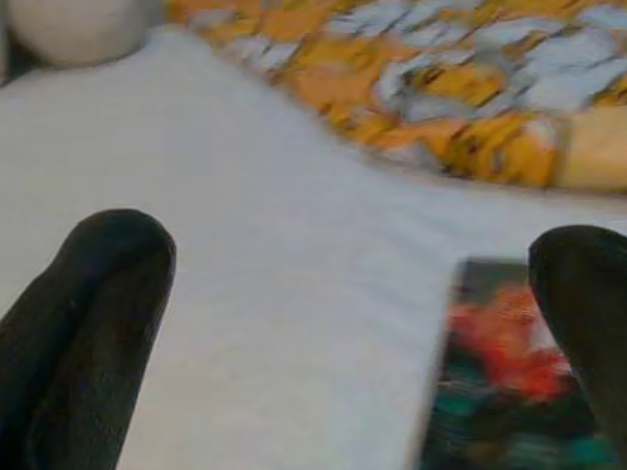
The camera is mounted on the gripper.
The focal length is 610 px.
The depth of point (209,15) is 99.2 cm.
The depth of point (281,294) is 43.8 cm.
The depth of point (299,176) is 56.6 cm.
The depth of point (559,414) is 31.9 cm.
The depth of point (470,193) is 50.4 cm.
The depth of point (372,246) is 46.7 cm.
